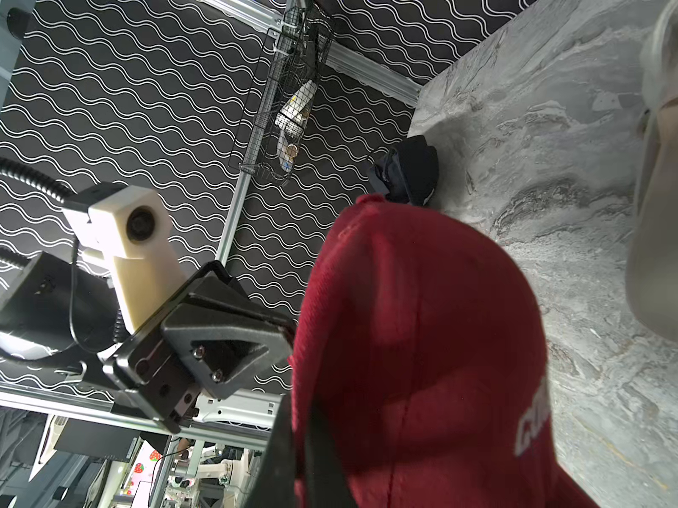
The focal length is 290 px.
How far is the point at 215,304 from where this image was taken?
18.0 cm

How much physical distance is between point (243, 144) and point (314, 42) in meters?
0.282

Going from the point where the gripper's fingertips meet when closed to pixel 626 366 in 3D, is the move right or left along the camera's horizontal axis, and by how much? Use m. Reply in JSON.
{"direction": "right", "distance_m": 0.263}

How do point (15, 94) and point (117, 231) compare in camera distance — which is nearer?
point (117, 231)

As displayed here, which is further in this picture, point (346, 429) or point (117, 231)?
point (117, 231)

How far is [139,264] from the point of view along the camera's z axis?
17.2 centimetres

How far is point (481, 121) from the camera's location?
0.549 meters

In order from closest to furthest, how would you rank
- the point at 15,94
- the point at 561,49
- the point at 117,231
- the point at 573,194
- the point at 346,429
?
the point at 346,429, the point at 117,231, the point at 573,194, the point at 561,49, the point at 15,94

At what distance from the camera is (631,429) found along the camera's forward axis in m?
0.278

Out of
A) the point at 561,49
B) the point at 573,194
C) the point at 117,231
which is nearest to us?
the point at 117,231

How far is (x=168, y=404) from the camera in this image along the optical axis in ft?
0.613

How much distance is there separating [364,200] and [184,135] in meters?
0.741

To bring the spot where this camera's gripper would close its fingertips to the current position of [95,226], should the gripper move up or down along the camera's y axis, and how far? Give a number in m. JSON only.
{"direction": "up", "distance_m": 0.064}

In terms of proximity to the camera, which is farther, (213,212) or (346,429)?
(213,212)

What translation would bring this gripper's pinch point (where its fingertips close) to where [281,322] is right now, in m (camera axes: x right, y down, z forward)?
(-0.026, -0.008, 0.086)

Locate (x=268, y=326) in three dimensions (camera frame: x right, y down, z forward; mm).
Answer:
(-47, 43, 178)

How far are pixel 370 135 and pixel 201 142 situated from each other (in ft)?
1.574

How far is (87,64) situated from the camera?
0.590m

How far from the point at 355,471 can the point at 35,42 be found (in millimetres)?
982

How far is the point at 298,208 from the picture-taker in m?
0.798

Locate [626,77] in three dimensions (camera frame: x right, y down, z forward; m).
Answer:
(0.313, -0.183, 0.356)

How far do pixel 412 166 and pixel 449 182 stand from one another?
89 millimetres

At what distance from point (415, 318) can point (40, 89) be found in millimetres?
931

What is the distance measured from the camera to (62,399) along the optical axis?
629 millimetres

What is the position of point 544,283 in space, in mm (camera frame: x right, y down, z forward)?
(238, 32, 372)

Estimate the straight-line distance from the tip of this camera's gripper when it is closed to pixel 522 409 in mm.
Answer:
71

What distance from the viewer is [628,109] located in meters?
0.345
